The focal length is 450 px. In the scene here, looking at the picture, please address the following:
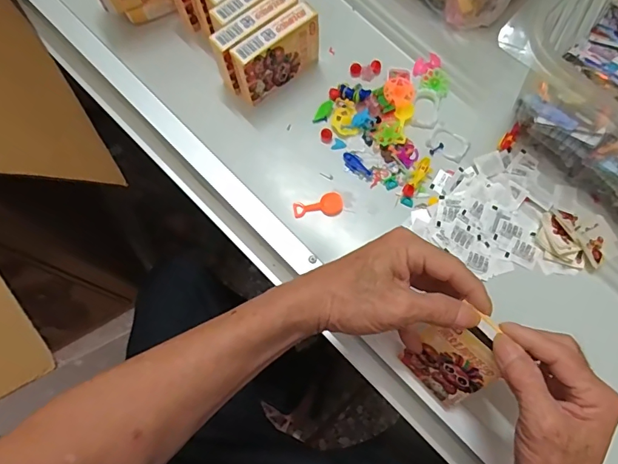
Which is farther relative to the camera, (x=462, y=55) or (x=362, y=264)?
(x=462, y=55)

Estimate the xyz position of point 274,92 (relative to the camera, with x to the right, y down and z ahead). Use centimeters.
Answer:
(-3.4, -14.6, 50.3)

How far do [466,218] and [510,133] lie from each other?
0.106 m

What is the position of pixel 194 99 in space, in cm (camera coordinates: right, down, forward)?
(-12.1, -14.0, 52.1)

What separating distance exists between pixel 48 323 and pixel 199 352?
0.517m

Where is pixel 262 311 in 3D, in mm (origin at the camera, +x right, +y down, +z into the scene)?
(-32, 57, 316)

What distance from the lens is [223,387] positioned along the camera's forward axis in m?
0.311

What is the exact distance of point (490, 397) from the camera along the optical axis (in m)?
0.411

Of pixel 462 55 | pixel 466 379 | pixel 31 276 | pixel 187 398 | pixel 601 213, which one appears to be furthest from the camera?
pixel 31 276

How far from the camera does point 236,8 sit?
464mm

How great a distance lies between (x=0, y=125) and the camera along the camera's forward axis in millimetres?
567

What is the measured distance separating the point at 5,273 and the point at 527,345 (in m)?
0.552

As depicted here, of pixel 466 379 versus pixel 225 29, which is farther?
pixel 225 29

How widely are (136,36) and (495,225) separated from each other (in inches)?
17.40

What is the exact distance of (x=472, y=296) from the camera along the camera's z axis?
0.317 meters

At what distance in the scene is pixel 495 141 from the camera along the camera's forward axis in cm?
47.0

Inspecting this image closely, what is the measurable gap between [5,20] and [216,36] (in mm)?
242

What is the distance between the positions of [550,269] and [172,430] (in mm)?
373

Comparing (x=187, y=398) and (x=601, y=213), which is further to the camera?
(x=601, y=213)

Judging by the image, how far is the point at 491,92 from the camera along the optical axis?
48.8 centimetres

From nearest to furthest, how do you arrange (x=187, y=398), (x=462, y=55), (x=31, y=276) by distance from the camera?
(x=187, y=398) → (x=462, y=55) → (x=31, y=276)

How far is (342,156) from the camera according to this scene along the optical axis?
1.572 feet

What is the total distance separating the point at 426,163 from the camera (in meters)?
0.465
